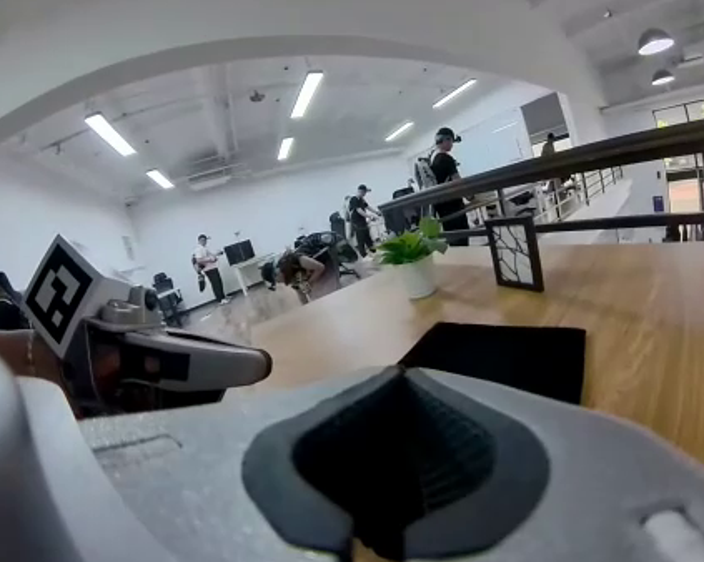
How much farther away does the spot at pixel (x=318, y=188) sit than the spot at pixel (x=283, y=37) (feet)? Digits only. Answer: 15.0
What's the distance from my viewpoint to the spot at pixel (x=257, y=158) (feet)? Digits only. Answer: 17.3
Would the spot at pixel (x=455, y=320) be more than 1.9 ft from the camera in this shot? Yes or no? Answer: no
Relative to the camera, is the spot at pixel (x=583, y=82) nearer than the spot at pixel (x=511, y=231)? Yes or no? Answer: no
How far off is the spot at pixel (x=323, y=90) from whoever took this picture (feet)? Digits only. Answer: 11.5
